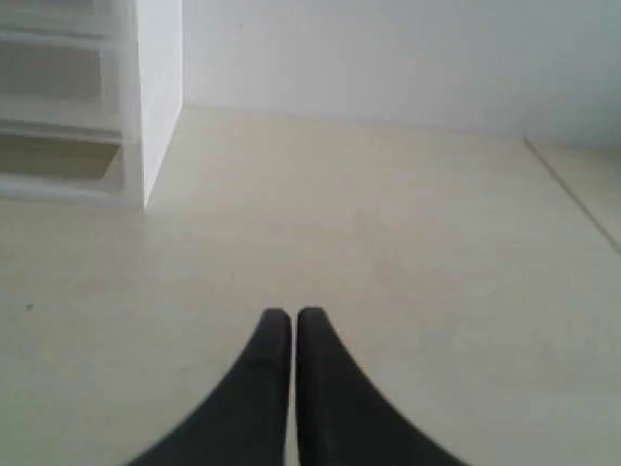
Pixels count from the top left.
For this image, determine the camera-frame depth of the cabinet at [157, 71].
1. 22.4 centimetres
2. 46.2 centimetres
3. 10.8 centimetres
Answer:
2
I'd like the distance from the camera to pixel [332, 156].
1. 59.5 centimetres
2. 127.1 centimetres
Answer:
1
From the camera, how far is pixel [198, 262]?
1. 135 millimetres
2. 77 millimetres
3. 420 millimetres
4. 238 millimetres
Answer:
3
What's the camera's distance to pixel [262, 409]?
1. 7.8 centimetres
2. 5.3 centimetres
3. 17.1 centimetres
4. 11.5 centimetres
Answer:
1
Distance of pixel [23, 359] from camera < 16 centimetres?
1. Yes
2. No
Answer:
2
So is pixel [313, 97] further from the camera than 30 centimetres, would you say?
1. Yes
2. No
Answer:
1
